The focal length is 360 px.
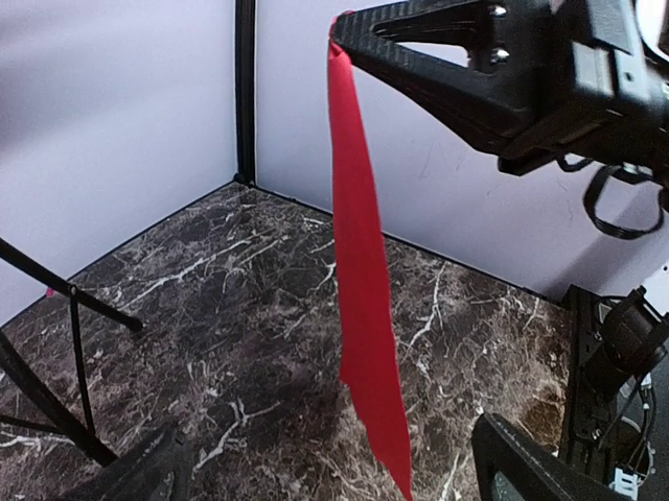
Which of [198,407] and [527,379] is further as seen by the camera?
[527,379]

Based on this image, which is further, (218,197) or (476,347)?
(218,197)

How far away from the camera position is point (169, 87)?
544 mm

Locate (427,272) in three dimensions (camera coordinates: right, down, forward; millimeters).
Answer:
(159, 33, 549)

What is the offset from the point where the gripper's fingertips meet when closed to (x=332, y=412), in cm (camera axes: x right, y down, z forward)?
(0.5, 11.5, 26.1)

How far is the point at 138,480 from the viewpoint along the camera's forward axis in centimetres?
6.2

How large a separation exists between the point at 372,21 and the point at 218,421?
36.4 cm

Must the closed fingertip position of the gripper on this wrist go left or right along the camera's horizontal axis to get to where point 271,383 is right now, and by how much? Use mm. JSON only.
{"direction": "left", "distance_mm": 63}

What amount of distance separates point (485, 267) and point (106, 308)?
607mm

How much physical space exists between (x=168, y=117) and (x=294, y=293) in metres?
0.390

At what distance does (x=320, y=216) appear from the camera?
0.661m

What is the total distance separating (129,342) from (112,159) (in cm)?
30.1

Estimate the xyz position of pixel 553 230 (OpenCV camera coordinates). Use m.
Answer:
(0.383, -0.037, 0.520)

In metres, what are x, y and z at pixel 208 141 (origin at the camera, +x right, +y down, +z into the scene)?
(-0.239, -0.226, 0.681)

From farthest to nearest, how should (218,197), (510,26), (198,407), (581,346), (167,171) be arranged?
(218,197)
(167,171)
(581,346)
(198,407)
(510,26)

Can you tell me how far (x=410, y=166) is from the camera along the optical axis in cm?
61.3

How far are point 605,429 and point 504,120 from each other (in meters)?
0.429

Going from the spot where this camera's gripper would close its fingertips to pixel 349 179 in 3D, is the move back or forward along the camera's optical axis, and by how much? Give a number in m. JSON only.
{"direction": "forward", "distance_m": 0.052}

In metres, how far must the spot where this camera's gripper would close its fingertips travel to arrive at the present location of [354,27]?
0.143

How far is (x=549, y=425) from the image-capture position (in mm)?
331

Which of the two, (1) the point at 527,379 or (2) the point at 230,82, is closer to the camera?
(1) the point at 527,379

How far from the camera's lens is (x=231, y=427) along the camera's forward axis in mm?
329

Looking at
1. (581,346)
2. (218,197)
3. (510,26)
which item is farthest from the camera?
(218,197)

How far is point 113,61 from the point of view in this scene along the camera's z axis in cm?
42.7

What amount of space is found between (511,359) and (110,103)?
2.262ft

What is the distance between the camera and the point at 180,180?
2.138 feet

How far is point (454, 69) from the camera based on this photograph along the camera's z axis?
0.353 feet
